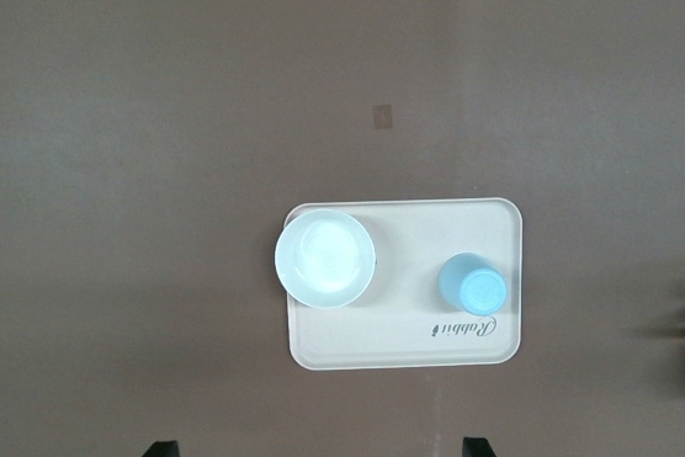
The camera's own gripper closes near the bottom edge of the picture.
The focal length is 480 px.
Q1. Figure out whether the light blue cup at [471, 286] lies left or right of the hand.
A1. Right

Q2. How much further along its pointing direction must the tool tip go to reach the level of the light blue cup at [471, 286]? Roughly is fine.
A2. 0.38 metres

